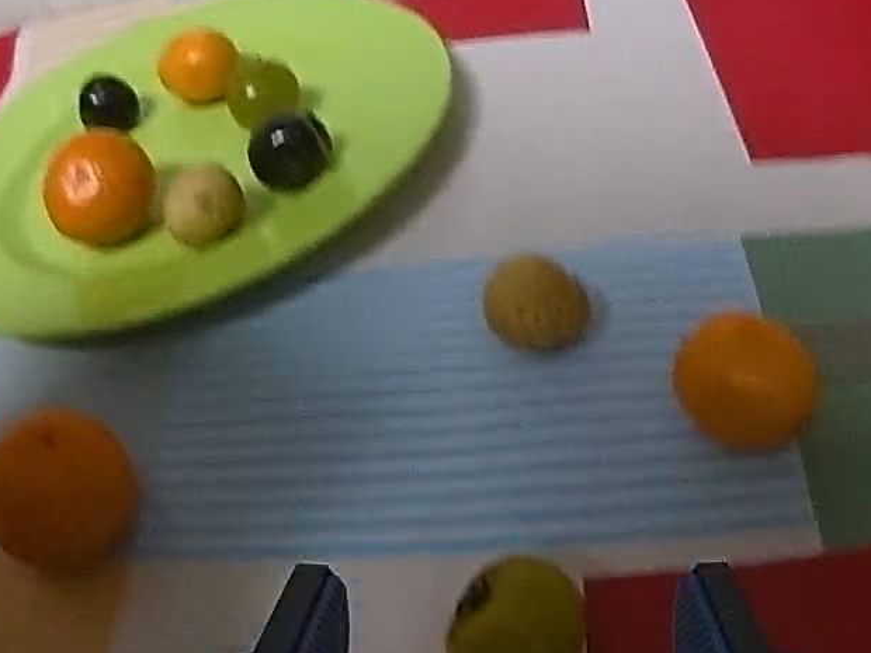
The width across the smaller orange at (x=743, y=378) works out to 1.3 inches.
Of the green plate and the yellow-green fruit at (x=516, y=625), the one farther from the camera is the green plate.
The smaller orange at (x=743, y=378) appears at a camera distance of 7.5 inches.
